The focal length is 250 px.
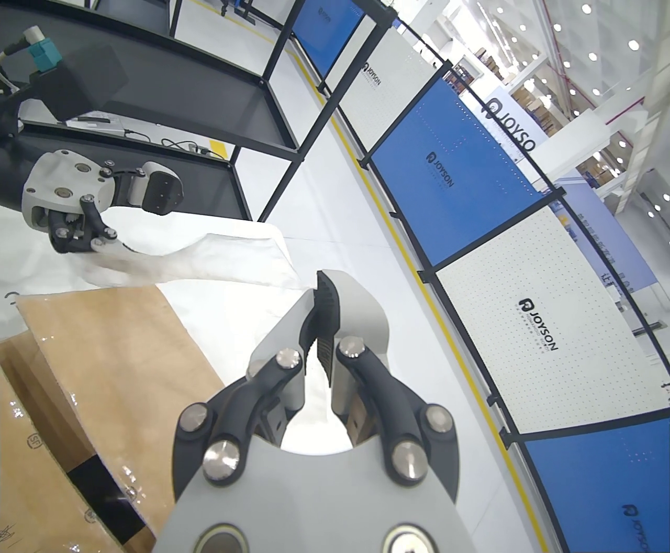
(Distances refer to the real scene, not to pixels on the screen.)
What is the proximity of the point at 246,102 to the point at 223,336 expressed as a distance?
60.8cm

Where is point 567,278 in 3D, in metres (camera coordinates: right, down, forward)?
(1.645, -0.008, 1.597)

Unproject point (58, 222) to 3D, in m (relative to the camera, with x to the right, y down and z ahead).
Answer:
(-0.205, -0.044, 0.185)

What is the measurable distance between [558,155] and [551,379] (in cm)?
209.1

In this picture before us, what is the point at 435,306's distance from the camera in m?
2.169

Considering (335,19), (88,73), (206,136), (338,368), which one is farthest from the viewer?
(335,19)

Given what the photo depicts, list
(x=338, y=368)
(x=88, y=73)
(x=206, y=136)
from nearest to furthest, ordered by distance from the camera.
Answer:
(x=338, y=368) < (x=88, y=73) < (x=206, y=136)

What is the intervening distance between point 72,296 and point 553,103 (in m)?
4.309

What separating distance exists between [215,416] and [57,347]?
0.735 ft

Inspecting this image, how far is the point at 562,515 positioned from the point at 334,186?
3.026 m

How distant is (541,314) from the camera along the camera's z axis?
5.627 feet

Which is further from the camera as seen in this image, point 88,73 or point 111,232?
point 111,232

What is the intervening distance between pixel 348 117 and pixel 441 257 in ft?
6.201

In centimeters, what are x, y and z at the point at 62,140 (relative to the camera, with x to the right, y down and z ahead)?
(-69.9, -37.5, 62.0)

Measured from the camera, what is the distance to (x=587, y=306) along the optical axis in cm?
151.7

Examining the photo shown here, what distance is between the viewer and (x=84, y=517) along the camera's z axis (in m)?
0.159

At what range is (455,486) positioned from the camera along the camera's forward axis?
56 millimetres

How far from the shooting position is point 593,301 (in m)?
1.495

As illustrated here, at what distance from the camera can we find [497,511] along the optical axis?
1.456 meters

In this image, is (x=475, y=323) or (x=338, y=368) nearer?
(x=338, y=368)

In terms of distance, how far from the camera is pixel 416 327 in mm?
1862

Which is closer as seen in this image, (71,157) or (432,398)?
(71,157)

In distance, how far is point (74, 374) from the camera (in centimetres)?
19.3
